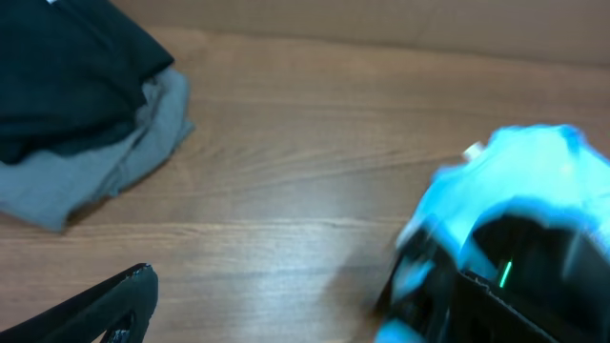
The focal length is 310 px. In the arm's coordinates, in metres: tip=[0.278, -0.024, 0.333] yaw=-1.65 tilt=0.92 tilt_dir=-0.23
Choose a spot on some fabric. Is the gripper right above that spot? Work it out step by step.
Fabric: at (53, 182)
Going straight down, the gripper lands at: (251, 310)
Error right in the picture ~ -0.231 m
Error up in the picture ~ 0.123 m
Picture right, in the arm's axes = (cos(yaw), sin(yaw)) = (cos(-1.65), sin(-1.65)) = (-0.079, -0.997)
Picture up, in the arm's axes = (-sin(yaw), cos(yaw)) = (0.997, -0.079)
Move = error right * picture right + error up * picture up = -0.231 * (-0.079, -0.997) + 0.123 * (0.997, -0.079) = (0.141, 0.221) m
Goal = tip + move = (0.278, -0.024) + (0.141, 0.221) = (0.419, 0.197) m
Length of the move = sqrt(0.141**2 + 0.221**2) = 0.262 m
Lined up (within 0.02 m)? 0.262 >= 0.02, so no
